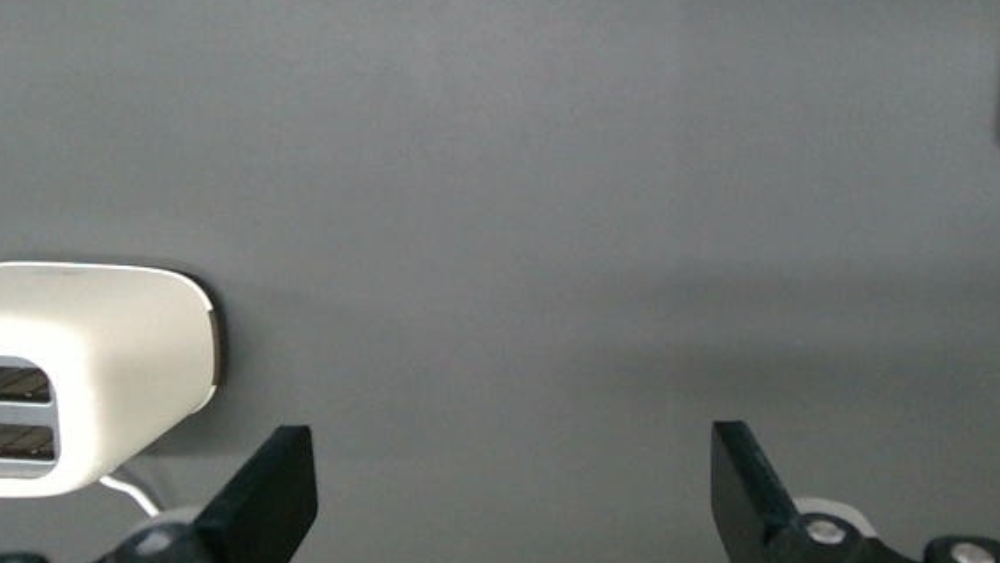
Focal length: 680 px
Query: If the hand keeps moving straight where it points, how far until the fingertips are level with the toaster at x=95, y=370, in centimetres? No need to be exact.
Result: roughly 29 centimeters
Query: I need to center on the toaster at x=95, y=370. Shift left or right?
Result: left
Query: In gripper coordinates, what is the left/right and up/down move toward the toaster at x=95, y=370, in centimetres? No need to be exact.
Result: left by 30 centimeters / down by 7 centimeters
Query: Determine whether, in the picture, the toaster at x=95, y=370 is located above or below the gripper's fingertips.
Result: above
